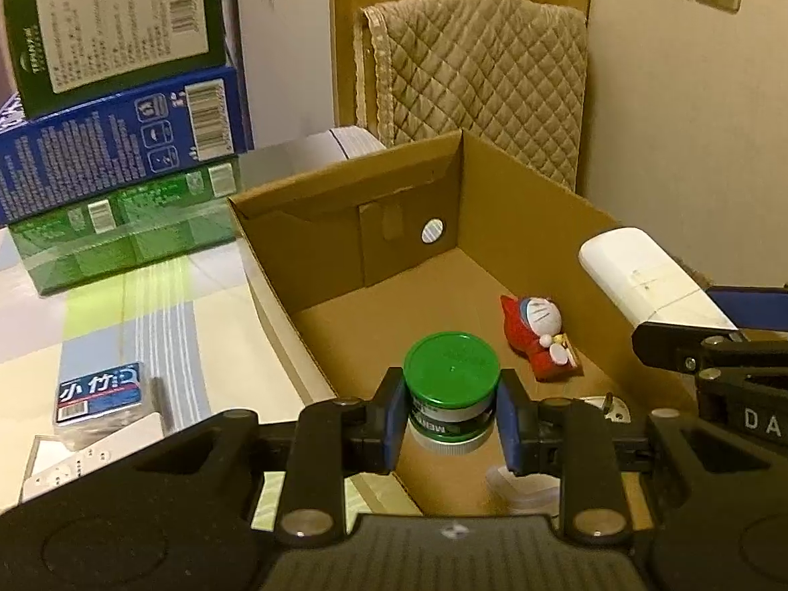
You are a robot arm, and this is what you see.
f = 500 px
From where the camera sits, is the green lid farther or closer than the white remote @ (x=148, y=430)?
Closer.
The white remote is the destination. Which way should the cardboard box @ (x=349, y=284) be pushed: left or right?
Left.
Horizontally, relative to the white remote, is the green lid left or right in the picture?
Right.
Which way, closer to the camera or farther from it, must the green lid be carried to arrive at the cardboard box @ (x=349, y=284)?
Farther.
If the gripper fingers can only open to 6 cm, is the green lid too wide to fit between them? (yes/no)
No.
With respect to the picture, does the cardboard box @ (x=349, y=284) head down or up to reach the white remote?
Down.
